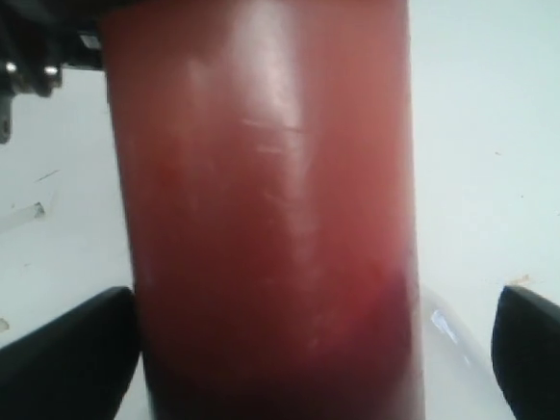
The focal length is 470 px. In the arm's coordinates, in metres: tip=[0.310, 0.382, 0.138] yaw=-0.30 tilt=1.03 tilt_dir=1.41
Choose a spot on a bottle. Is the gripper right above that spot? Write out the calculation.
Bottle: at (270, 240)
Going straight down, the gripper lands at: (313, 345)
Error right in the image ~ 0.000 m
Error up in the image ~ 0.002 m
Image right, in the arm's axes = (cos(yaw), sin(yaw)) = (cos(-0.30), sin(-0.30)) = (0.955, -0.296)
Image up, in the arm's axes = (-sin(yaw), cos(yaw)) = (0.296, 0.955)
Move = error right * image right + error up * image up = 0.000 * (0.955, -0.296) + 0.002 * (0.296, 0.955) = (0.001, 0.002) m
Target = tip + move = (0.310, 0.382) + (0.001, 0.002) = (0.311, 0.384) m
Distance to move = sqrt(0.001**2 + 0.002**2) = 0.002 m
Lined up (within 0.02 m)? 0.002 < 0.02, so yes
